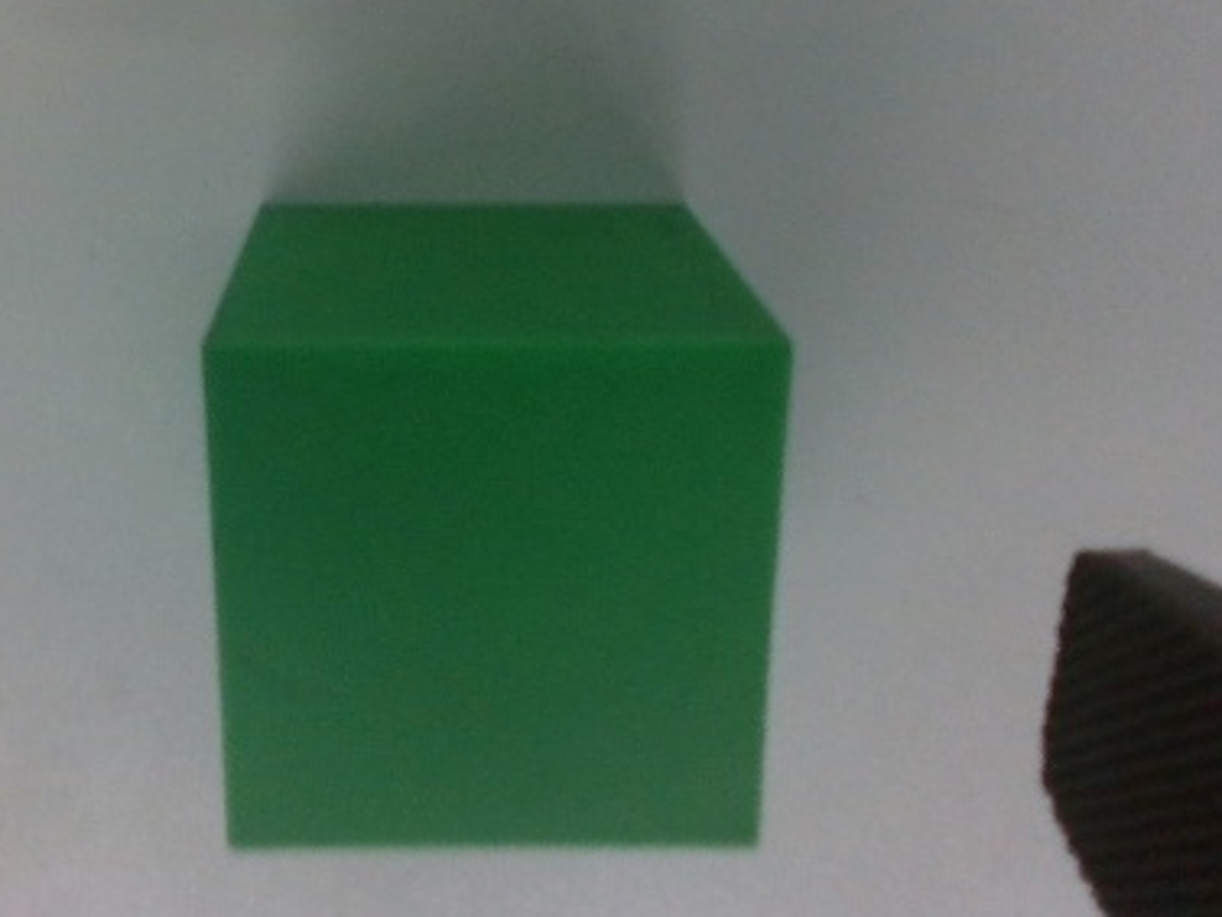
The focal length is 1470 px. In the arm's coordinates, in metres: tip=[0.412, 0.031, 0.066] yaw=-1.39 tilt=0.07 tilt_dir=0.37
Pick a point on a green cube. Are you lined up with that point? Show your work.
Green cube: pixel (498, 528)
Going straight down, the gripper lands at: (463, 601)
Offset right in the picture ≈ 0.003 m
Offset up in the picture ≈ 0.007 m
Picture right, in the arm's axes = (cos(yaw), sin(yaw)) = (cos(-1.39), sin(-1.39)) = (0.180, -0.984)
Picture up, in the arm's axes = (-sin(yaw), cos(yaw)) = (0.984, 0.180)
Move = offset right * picture right + offset up * picture up = 0.003 * (0.180, -0.984) + 0.007 * (0.984, 0.180) = (0.007, -0.002) m
New position = tip + move = (0.412, 0.031) + (0.007, -0.002) = (0.419, 0.029) m
Distance to move = sqrt(0.007^2 + (-0.002)^2) = 0.007 m
Lined up (within 0.02 m)? 0.007 < 0.02, so yes
